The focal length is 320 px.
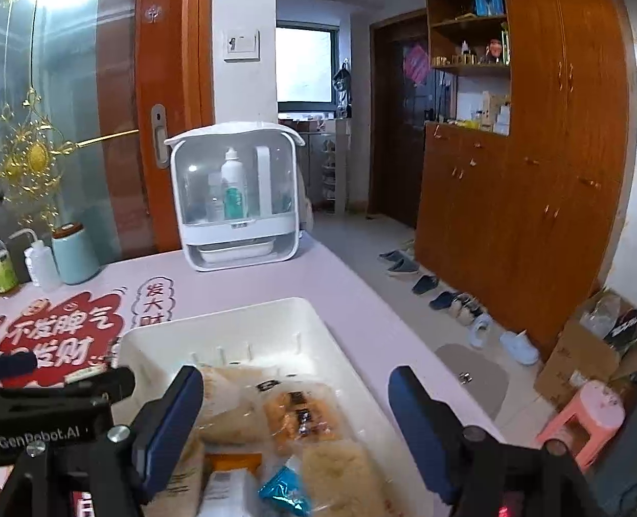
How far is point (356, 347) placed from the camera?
44.7 cm

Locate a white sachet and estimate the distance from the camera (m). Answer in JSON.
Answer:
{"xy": [223, 497], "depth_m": 0.168}

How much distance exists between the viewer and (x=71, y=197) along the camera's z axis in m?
0.623

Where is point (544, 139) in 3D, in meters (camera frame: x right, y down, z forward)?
(1.134, -0.619, 1.178)

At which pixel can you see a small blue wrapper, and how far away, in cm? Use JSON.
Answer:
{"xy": [285, 492], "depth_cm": 19.5}

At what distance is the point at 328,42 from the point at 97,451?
13.118 ft

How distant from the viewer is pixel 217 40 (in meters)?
0.593

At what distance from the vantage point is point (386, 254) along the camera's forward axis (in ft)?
8.081

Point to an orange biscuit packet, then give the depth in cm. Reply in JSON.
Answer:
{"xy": [300, 416], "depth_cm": 27.6}

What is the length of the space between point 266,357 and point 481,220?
1711mm

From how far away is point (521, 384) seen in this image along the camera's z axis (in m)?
1.221

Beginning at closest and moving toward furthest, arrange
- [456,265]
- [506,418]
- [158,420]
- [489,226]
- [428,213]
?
[158,420] < [506,418] < [489,226] < [456,265] < [428,213]

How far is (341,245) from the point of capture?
2.612m

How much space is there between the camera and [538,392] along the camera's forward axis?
115.5 cm

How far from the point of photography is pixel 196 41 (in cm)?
57.0

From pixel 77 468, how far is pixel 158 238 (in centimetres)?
79.9

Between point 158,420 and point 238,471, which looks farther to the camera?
point 238,471

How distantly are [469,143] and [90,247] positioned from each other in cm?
193.4

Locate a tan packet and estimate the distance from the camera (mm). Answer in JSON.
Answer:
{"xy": [177, 492], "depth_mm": 183}

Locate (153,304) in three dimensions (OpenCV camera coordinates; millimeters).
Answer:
(-315, 84, 532)

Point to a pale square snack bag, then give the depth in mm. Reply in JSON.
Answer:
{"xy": [341, 482], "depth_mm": 201}

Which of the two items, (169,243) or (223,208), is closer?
(223,208)
